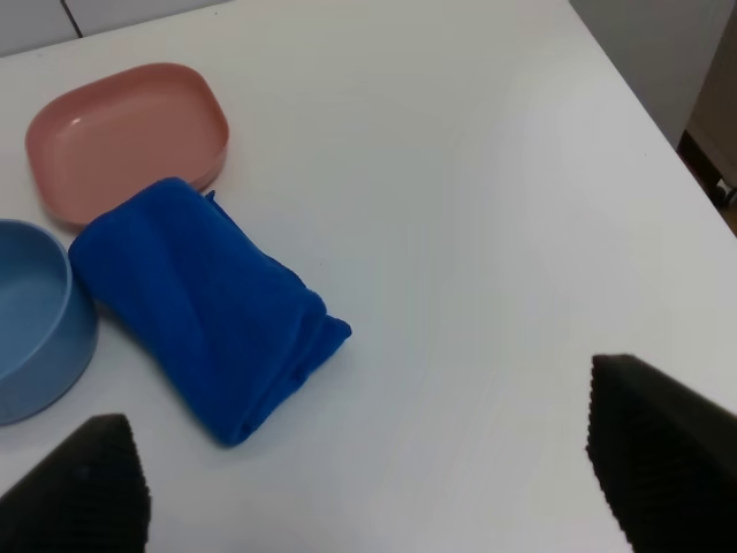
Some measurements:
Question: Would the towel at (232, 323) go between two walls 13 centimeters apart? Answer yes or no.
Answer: Yes.

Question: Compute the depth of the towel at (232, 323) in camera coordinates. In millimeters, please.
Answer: It's 359 millimeters away.

